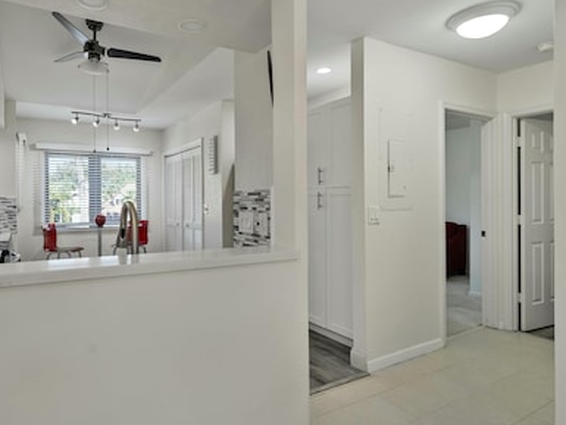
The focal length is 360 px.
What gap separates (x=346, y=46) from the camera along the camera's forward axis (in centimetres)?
314

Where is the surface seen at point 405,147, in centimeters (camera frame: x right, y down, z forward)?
(101, -56, 328)

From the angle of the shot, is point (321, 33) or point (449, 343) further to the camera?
point (449, 343)

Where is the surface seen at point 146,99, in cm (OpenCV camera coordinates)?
(-177, -145, 437)

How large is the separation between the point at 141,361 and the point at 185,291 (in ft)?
0.80

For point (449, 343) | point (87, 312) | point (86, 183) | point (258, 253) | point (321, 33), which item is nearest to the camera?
point (87, 312)

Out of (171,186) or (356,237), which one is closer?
(356,237)

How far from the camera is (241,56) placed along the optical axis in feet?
8.97

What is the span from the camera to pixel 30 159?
532cm

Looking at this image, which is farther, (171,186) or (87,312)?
(171,186)

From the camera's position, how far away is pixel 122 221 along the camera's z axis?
1.41m

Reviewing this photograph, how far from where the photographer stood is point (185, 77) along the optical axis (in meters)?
3.50

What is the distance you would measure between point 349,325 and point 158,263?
2742mm

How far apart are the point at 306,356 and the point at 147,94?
151 inches

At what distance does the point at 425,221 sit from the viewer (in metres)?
3.45

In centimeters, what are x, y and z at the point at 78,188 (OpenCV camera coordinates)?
(-362, -41, 586)

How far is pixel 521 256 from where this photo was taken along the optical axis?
4106 mm

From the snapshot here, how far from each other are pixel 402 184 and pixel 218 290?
2.40m

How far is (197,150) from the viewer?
5.01 m

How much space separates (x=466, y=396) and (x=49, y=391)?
274cm

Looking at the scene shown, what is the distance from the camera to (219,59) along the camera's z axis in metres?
3.07

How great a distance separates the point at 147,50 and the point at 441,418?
3648 mm

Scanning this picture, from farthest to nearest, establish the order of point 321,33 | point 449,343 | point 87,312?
point 449,343
point 321,33
point 87,312
